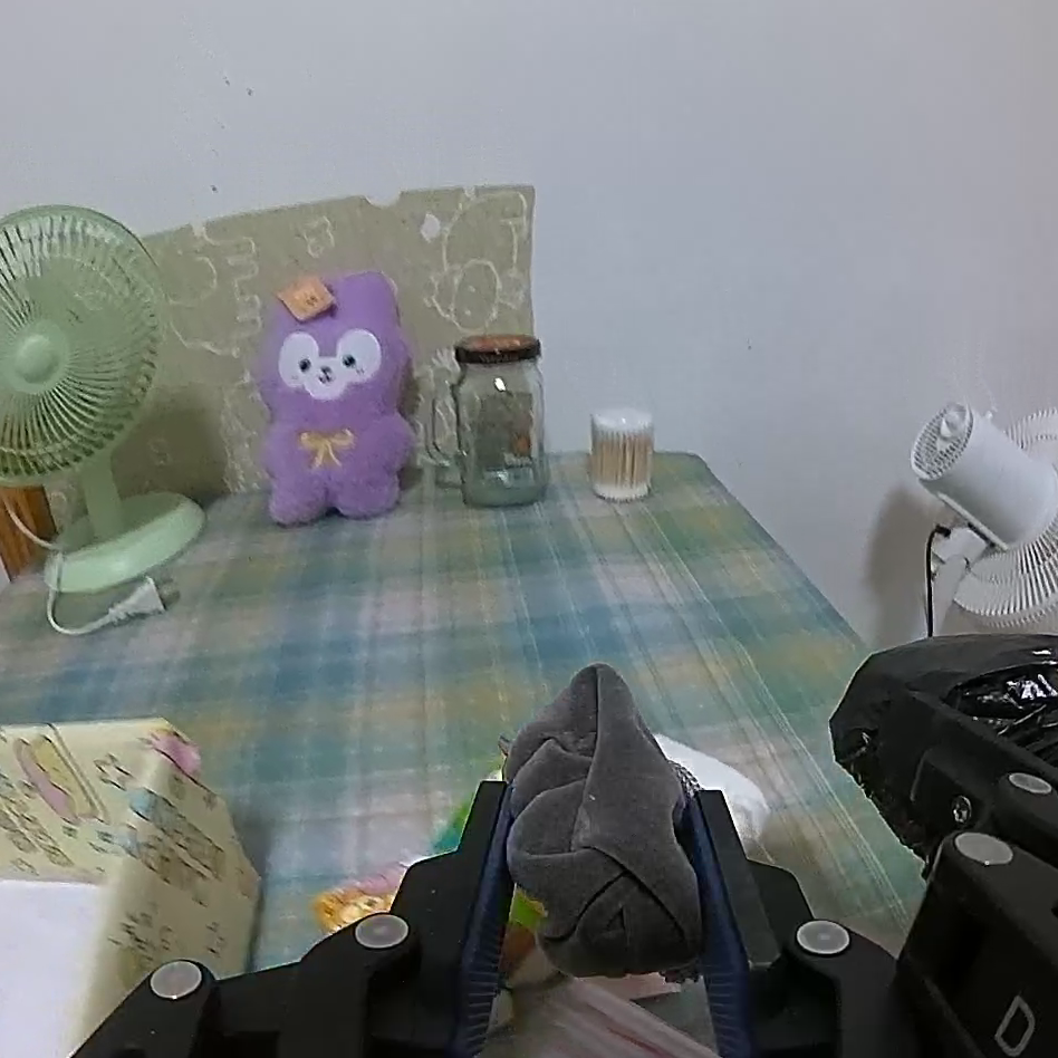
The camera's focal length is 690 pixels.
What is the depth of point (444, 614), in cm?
44.5
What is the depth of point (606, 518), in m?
0.57
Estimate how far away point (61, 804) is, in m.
0.21
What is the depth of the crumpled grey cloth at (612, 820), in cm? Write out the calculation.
Physical size ~ 2.6 cm
Opposite edges: (509, 834), (680, 812)
Apparent size = sqrt((680 - 509)**2 + (834 - 812)**2) = 172 px
Distance = focal length * physical size / apparent size = 690 * 2.6 / 172 = 10.4 cm
